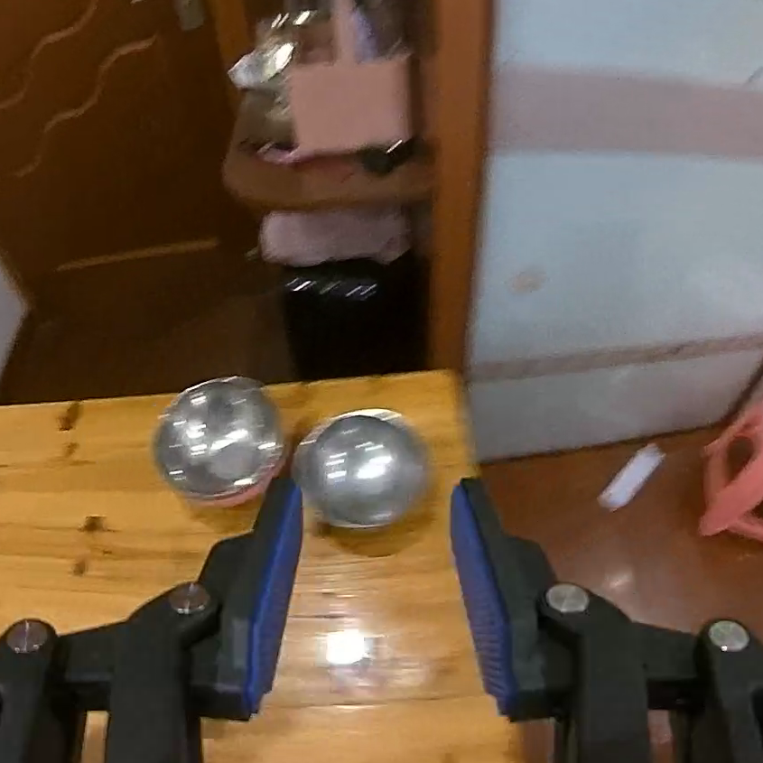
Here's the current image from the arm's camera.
Please report the distance between the lens and the steel bowl at column 360, row 470. -> The depth is 47.7 cm.
Determine whether the steel bowl at column 360, row 470 is wider than 5 cm. -> yes
